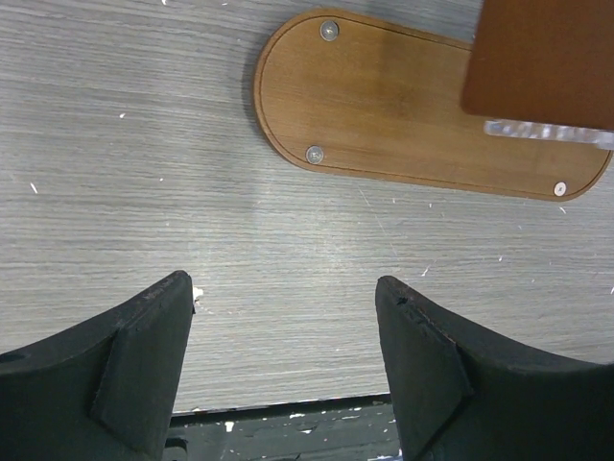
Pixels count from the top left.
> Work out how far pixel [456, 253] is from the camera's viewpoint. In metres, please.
0.363
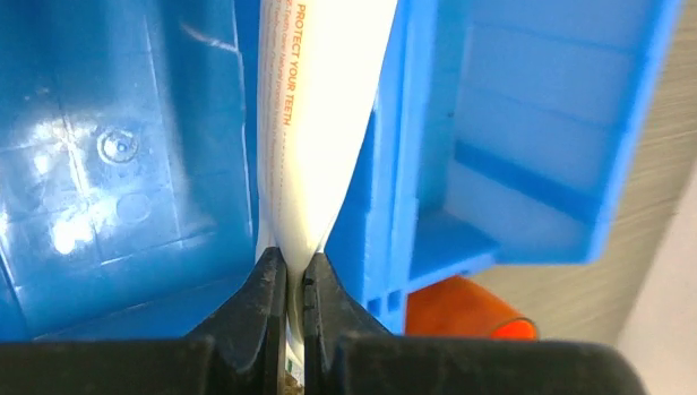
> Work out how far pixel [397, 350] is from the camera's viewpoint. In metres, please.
0.034
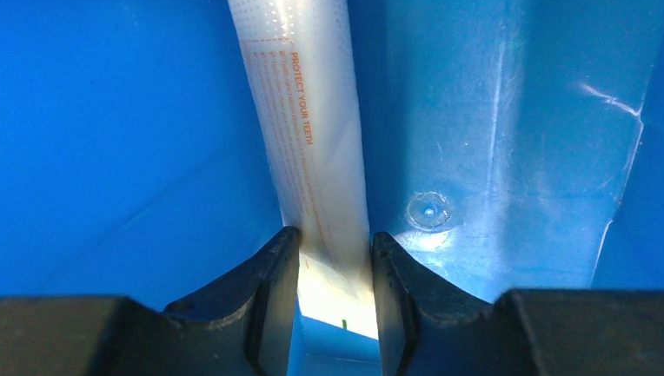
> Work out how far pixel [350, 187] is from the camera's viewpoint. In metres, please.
0.125
